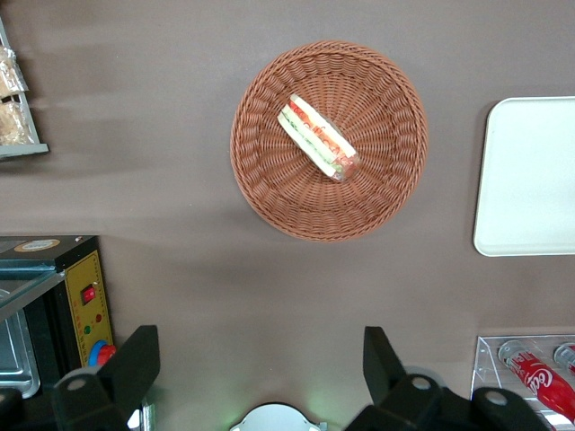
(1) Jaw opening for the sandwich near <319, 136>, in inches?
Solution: 2.0 in
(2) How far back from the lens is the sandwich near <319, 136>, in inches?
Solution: 18.7 in
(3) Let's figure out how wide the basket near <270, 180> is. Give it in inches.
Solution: 11.5 in
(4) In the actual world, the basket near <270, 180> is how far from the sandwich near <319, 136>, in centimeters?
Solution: 13.0 cm
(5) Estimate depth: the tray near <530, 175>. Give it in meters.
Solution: 0.581 m
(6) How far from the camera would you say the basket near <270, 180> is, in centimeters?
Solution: 57.3 cm
